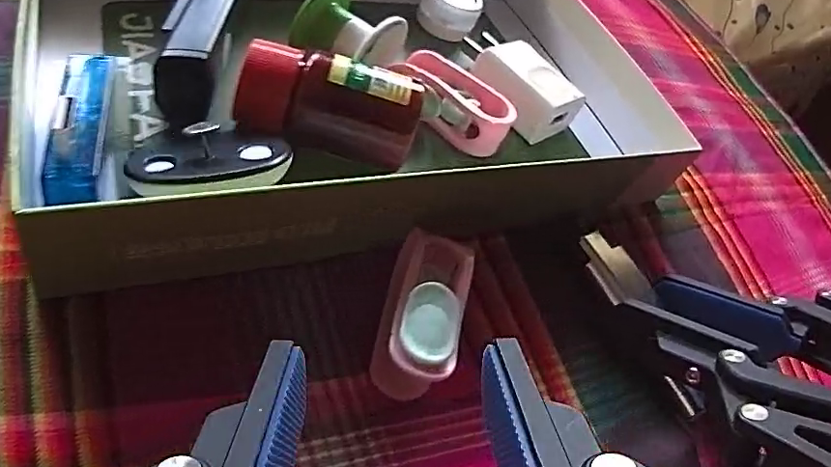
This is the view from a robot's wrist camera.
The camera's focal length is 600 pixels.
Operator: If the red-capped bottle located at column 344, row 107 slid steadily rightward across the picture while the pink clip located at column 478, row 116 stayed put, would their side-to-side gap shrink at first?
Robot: Yes.
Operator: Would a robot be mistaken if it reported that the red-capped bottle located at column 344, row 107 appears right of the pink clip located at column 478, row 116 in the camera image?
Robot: Yes.
